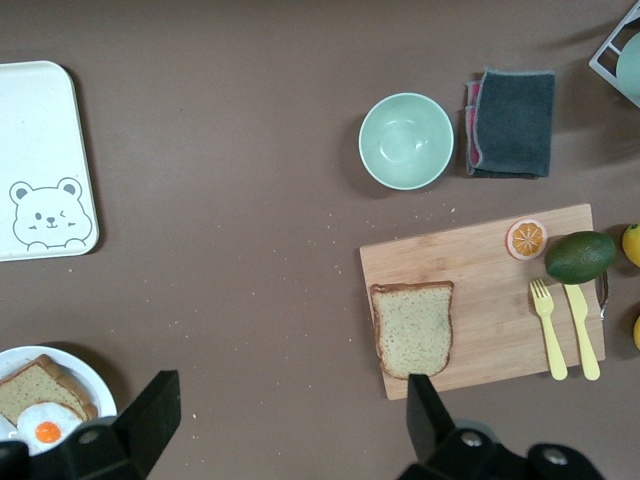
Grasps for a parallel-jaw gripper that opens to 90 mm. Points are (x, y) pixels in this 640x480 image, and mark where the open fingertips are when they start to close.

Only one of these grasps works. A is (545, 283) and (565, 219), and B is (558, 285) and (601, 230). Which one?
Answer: B

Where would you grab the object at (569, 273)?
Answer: [[563, 287], [589, 225]]

